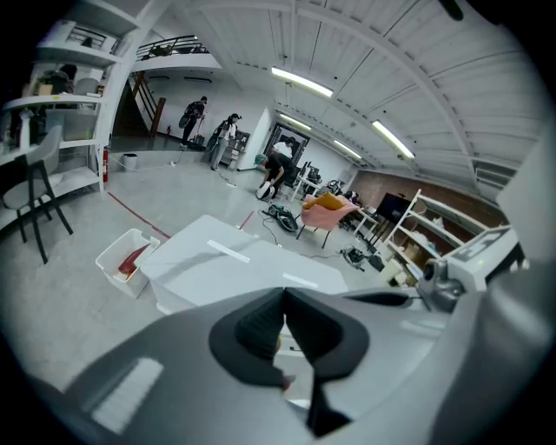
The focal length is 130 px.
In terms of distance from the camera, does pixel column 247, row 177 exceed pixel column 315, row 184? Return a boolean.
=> True
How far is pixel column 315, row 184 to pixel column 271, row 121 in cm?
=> 354 centimeters
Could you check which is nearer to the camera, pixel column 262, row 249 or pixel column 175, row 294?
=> Pixel column 175, row 294
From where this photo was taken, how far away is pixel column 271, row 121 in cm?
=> 450 centimeters
